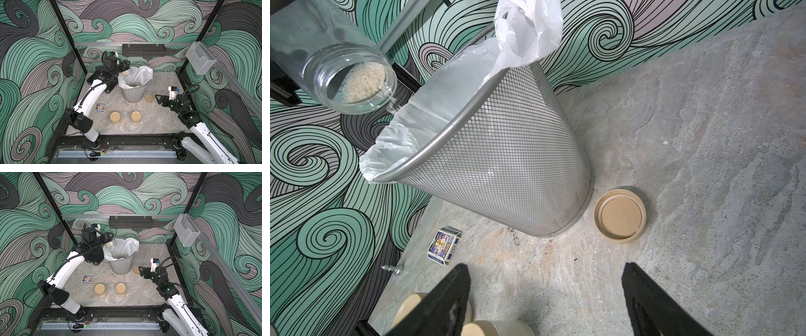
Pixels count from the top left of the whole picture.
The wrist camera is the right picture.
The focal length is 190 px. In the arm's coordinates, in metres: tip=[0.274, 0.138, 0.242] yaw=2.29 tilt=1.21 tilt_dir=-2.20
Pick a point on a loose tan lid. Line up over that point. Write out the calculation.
Loose tan lid: pixel (619, 215)
Going straight down, the gripper lands at: (631, 312)
Offset right in the image ≈ 0.017 m, ignoring height (the point only appears left of the landing spot because of the viewpoint)
Offset up in the image ≈ 0.125 m
Image right, in the arm's axes = (cos(yaw), sin(yaw)) = (cos(2.29), sin(2.29)) = (-0.659, 0.752)
Image up, in the arm's axes = (-sin(yaw), cos(yaw)) = (-0.752, -0.659)
Move = offset right · image right + offset up · image up = 0.017 · (-0.659, 0.752) + 0.125 · (-0.752, -0.659) = (-0.105, -0.070) m
Goal = tip + move = (0.274, 0.138) + (-0.105, -0.070) = (0.169, 0.068) m
Length of the move = √((-0.105)² + (-0.070)²) = 0.126 m
Already lined up (within 0.02 m)? 0.126 ≥ 0.02, so no
